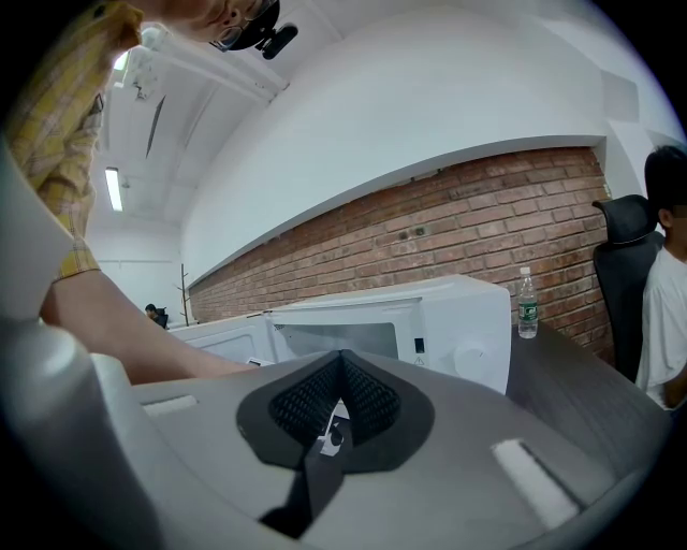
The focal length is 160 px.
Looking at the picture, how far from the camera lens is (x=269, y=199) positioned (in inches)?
35.66

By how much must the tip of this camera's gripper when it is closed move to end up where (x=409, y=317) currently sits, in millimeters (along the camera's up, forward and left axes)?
(-7, 98, -94)

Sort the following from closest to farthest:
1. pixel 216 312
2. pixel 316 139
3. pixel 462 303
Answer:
pixel 462 303 → pixel 316 139 → pixel 216 312

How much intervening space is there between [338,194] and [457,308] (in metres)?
0.654

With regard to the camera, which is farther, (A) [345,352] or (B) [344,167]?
(B) [344,167]

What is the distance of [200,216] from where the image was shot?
1.796m

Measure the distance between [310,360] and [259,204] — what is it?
1153 millimetres

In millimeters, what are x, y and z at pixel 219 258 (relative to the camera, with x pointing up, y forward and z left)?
(138, 1350, 1217)

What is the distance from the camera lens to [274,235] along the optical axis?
39.29 inches

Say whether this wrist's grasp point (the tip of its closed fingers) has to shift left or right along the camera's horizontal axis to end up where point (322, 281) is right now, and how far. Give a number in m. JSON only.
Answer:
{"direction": "left", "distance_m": 0.114}

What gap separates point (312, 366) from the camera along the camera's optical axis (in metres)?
0.085

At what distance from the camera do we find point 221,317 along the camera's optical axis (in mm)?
1708

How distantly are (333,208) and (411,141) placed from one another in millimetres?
490

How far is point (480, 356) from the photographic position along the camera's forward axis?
130 millimetres

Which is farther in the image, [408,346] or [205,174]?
[205,174]

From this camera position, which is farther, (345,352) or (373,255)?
(373,255)

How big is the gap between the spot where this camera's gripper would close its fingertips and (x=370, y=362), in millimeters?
28

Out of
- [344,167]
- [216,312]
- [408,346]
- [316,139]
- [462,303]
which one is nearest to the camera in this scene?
[462,303]

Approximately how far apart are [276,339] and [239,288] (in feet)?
4.334

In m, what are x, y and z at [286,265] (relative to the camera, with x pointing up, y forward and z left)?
(0.044, 1.031, 0.384)

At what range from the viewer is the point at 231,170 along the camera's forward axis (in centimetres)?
125.7

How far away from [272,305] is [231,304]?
2.557ft

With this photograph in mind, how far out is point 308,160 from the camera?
745mm

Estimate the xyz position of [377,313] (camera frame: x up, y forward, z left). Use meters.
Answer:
(-0.059, 0.227, -0.047)

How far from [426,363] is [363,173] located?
2.206ft

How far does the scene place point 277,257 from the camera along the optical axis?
1073mm

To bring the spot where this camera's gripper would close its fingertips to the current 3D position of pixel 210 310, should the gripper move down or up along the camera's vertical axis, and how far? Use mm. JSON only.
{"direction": "down", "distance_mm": 506}
